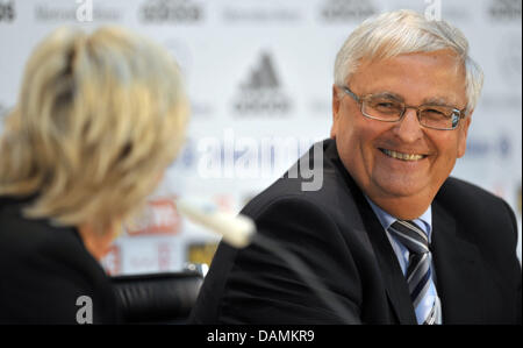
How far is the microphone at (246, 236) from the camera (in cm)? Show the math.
Opposite edges: (178, 200), (359, 321)
Actual size parallel to the image plane ≈ 21.4 cm
Size in pixels = √((359 − 178)² + (321 − 200)²) = 218 px
Focal length ≈ 2220 px
Distance from the camera = focal length × actual size ÷ size in pixels = 2220 × 21.4 ÷ 218 = 217.9 cm
